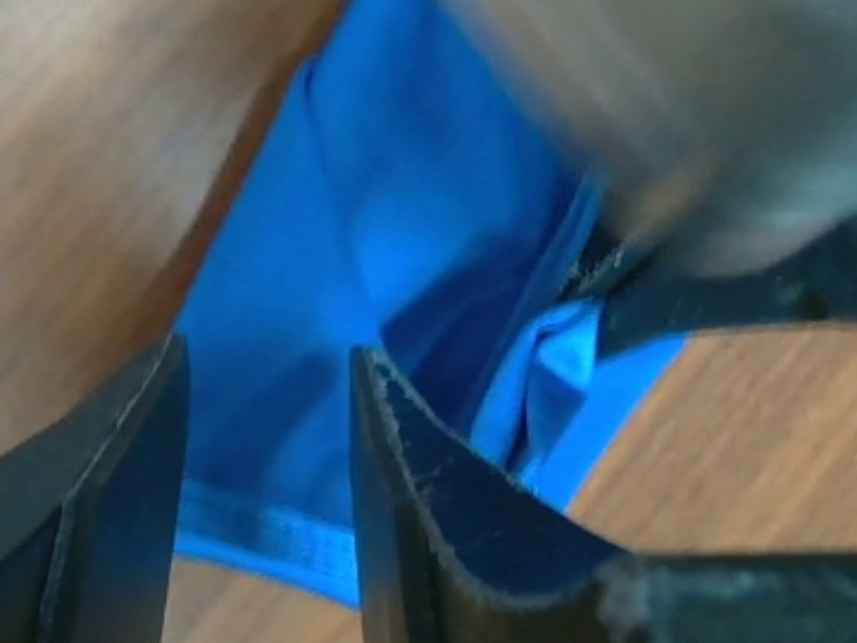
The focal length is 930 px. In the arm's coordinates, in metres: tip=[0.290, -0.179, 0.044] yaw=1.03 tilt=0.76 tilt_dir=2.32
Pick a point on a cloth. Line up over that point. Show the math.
Cloth: pixel (410, 222)
Going straight down, the gripper lands at: (240, 327)
Gap right in the image: about 0.034 m
Gap up in the image: about 0.018 m
Image right, in the arm's axes = (cos(yaw), sin(yaw)) = (cos(1.03), sin(1.03)) = (0.515, 0.857)
Image up, in the arm's axes = (-sin(yaw), cos(yaw)) = (-0.857, 0.515)
Move = gap right * image right + gap up * image up = 0.034 * (0.515, 0.857) + 0.018 * (-0.857, 0.515) = (0.002, 0.038) m
New position = tip + move = (0.290, -0.179) + (0.002, 0.038) = (0.292, -0.141) m
Distance to move = sqrt(0.002^2 + 0.038^2) = 0.038 m
Lined up to begin with (within 0.02 m)? 0.038 >= 0.02, so no
